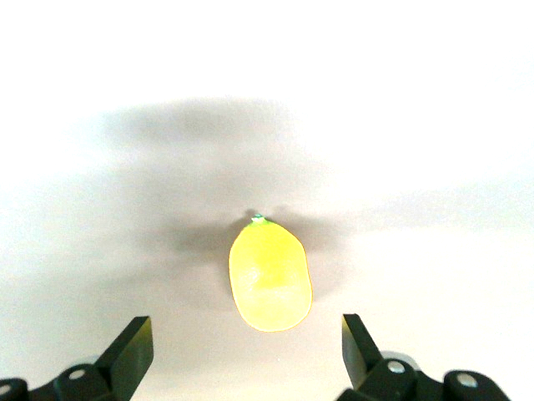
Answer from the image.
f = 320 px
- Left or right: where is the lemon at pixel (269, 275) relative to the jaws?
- right
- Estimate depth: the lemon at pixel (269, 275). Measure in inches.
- approximately 8.5 inches
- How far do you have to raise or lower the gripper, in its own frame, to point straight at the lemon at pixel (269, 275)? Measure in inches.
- 0.2 inches up
